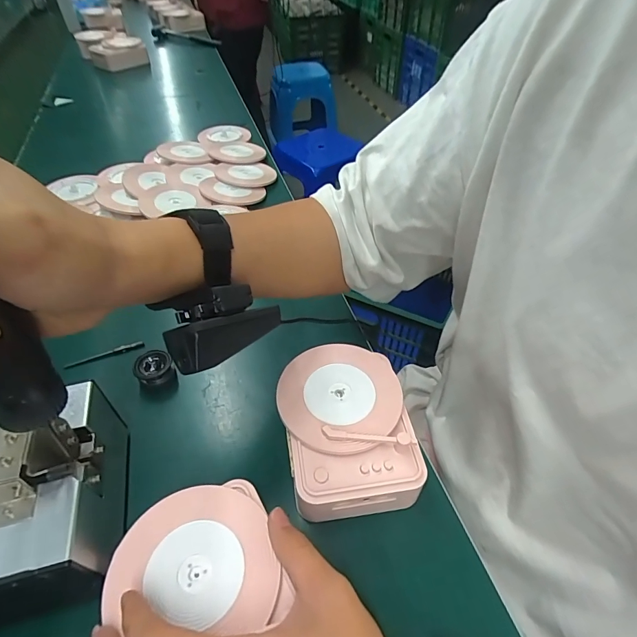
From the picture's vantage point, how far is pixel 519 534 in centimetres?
30.2

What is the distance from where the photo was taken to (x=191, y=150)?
68.4cm

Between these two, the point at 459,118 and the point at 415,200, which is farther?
the point at 415,200

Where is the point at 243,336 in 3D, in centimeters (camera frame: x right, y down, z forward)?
(-4.7, 1.2, 24.3)

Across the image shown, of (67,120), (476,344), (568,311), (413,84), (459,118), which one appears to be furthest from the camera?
(413,84)

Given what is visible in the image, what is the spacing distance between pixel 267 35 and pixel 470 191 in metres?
2.353

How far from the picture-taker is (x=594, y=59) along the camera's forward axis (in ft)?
0.592

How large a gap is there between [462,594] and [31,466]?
0.294 m

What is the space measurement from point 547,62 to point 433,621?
1.100ft

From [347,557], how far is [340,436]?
86mm

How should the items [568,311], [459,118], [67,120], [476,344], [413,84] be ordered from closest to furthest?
[568,311] < [459,118] < [476,344] < [67,120] < [413,84]

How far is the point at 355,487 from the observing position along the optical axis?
0.277 metres

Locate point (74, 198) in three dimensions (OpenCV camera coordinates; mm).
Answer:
(-377, -185, 607)

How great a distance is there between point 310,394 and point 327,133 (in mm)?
1355

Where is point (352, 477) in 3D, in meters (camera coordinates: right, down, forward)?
(0.025, 0.117, 0.283)

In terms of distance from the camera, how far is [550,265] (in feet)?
0.706

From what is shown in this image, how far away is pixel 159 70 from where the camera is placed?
42.57 inches

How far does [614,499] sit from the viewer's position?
0.745ft

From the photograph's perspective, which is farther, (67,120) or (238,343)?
(67,120)

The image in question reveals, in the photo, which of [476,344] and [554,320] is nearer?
[554,320]

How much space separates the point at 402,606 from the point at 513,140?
302 millimetres

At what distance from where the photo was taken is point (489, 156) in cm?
23.2

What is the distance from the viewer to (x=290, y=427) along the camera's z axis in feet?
0.991
